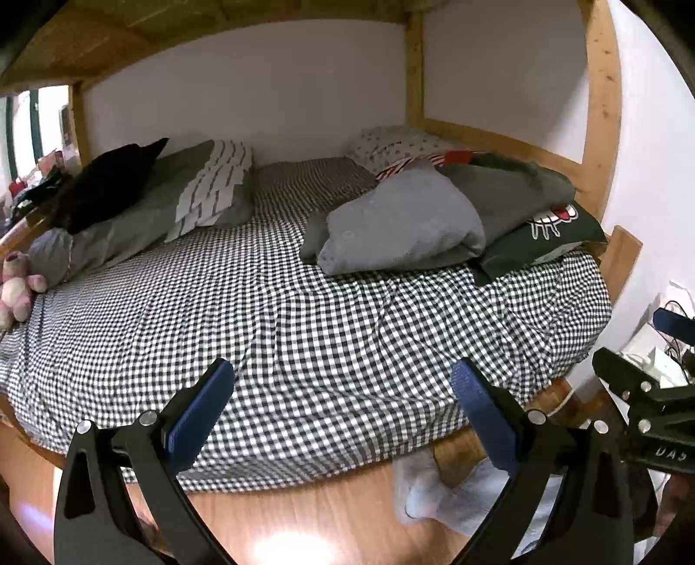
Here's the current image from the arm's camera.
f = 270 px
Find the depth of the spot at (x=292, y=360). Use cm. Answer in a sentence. The depth of the spot at (x=292, y=360) is 34 centimeters.
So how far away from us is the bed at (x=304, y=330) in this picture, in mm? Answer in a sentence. The z-distance from the camera to the bed at (x=304, y=330) is 365 millimeters.
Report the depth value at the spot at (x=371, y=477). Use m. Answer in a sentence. Relative to the camera, the spot at (x=371, y=477) sits at a depth of 0.56 meters.
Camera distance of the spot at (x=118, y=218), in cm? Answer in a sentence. In camera coordinates, the spot at (x=118, y=218) has a depth of 58 centimeters.
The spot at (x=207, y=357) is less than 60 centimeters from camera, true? Yes.
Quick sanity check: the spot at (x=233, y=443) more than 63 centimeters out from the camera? No.
